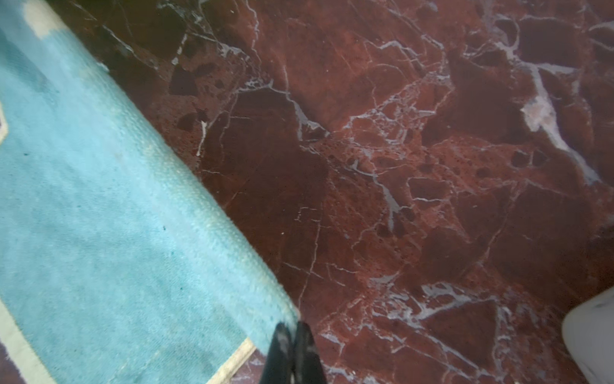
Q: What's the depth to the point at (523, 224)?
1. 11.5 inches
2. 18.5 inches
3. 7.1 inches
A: 3.
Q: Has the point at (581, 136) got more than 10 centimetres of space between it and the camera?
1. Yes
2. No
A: 1.
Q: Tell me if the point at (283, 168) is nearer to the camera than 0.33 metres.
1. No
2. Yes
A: 2.
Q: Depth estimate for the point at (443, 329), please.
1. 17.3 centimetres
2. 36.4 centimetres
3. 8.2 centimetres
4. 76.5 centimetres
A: 1.
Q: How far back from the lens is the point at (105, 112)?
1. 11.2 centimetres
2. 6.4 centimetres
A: 1.
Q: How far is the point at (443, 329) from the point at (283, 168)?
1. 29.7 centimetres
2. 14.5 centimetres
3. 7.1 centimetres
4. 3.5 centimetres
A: 2.
